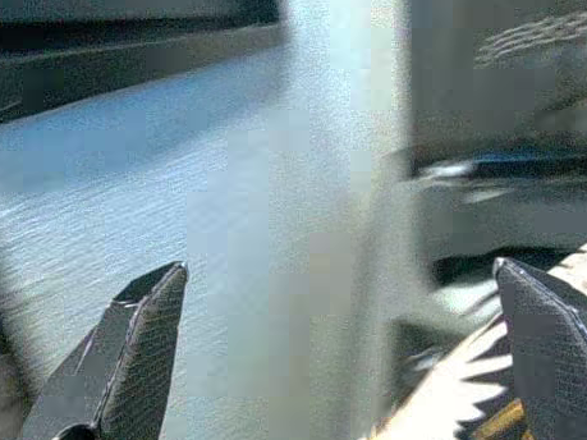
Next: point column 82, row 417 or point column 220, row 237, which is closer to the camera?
Point column 82, row 417 is closest.
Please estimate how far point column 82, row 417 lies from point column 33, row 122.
Somewhere around 22.1 centimetres.
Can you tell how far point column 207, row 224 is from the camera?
43.2 centimetres from the camera.
